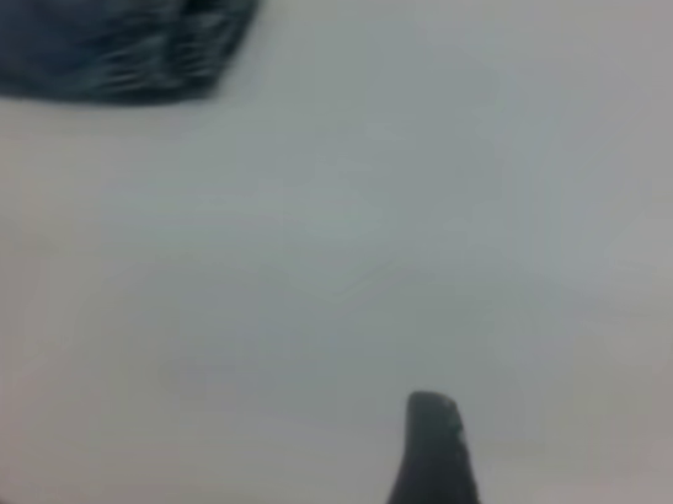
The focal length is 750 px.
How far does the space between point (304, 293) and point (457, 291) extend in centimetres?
9.6

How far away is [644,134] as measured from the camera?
0.547 meters

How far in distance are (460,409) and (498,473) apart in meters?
0.040

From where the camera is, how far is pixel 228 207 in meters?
0.507

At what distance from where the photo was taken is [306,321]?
458 mm

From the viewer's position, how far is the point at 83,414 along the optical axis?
0.425m

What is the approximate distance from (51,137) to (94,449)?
241 millimetres

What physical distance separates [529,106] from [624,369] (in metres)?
0.214

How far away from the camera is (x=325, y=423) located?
42.3 centimetres

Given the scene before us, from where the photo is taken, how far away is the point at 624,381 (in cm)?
44.2

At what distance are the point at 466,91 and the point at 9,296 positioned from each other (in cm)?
35.2

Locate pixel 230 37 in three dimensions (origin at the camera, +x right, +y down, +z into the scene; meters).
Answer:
(-0.083, -0.168, 0.584)

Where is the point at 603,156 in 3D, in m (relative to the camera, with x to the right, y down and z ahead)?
(0.189, -0.068, 0.535)

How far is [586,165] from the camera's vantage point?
1.740 ft

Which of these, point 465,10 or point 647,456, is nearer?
point 647,456

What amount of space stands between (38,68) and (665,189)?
1.491ft

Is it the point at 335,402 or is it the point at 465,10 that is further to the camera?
the point at 465,10

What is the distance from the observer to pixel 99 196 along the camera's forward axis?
0.511 metres

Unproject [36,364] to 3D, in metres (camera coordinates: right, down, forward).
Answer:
(-0.176, 0.066, 0.443)

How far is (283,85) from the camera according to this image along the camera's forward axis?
0.570 metres
